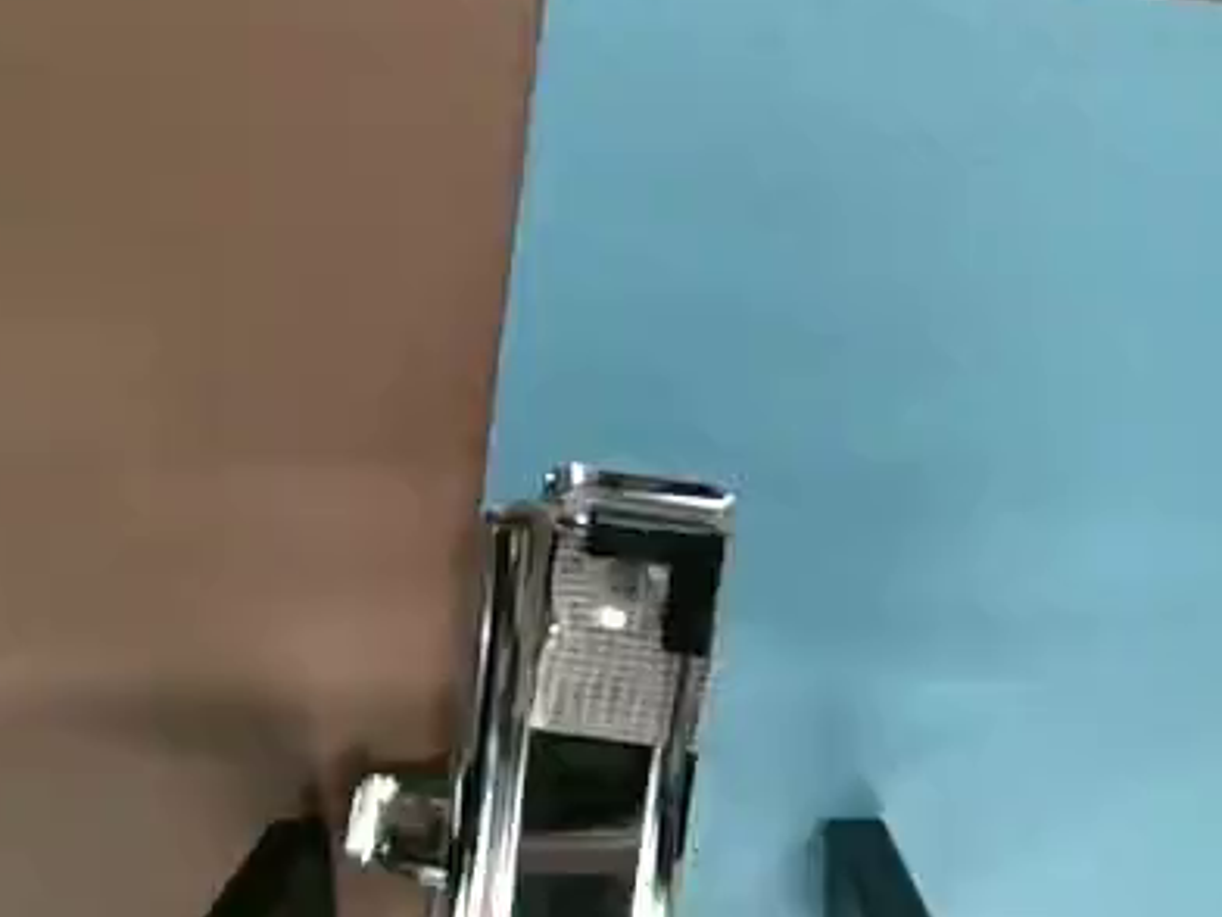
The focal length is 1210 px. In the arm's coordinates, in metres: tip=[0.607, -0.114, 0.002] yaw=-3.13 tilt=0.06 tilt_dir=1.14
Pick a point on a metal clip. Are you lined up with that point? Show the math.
Metal clip: at (587, 706)
Going straight down, the gripper lands at: (586, 852)
Gap right in the picture ~ 0.001 m
Gap up in the picture ~ 0.025 m
Picture right, in the arm's axes = (cos(yaw), sin(yaw)) = (cos(-3.13), sin(-3.13)) = (-1.000, -0.012)
Picture up, in the arm's axes = (-sin(yaw), cos(yaw)) = (0.012, -1.000)
Move = gap right * picture right + gap up * picture up = 0.001 * (-1.000, -0.012) + 0.025 * (0.012, -1.000) = (-0.001, -0.025) m
Target = tip + move = (0.607, -0.114) + (-0.001, -0.025) = (0.606, -0.139) m
Length of the move = sqrt((-0.001)**2 + (-0.025)**2) = 0.025 m
Lined up (within 0.02 m)? 0.025 >= 0.02, so no
